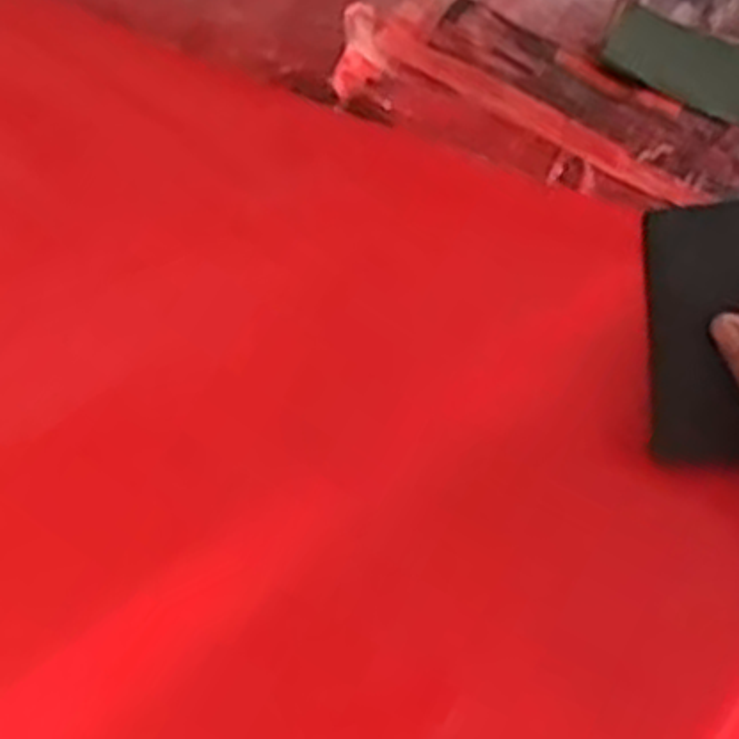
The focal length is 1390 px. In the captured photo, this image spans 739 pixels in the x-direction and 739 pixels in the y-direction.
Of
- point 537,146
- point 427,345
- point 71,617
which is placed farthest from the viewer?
point 537,146

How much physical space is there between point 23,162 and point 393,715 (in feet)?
1.112

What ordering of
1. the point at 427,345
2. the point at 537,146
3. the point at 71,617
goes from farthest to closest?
1. the point at 537,146
2. the point at 427,345
3. the point at 71,617

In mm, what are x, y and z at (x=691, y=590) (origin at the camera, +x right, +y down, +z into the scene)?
(150, 103, 648)

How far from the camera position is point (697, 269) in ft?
2.184

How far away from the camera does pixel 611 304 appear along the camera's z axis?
72.8cm

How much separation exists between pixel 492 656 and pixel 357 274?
20.3cm

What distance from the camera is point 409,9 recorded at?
85.5cm

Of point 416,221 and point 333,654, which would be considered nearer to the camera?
point 333,654

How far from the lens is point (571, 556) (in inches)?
25.85

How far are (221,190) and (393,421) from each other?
16.2 centimetres

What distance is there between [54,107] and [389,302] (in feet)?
0.738

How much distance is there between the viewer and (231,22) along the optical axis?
86.1cm

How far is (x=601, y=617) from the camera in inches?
25.71

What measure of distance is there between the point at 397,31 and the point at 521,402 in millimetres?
271

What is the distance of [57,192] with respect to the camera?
0.720 meters

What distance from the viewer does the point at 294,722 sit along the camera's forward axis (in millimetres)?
641

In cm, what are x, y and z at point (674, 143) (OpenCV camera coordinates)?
(18.3, -13.5, 81.4)

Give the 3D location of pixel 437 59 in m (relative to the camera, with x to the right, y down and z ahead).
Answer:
(0.041, -0.187, 0.828)

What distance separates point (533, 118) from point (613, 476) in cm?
24.6

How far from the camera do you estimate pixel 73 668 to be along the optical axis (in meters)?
0.612

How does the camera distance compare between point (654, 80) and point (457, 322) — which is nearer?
point (457, 322)
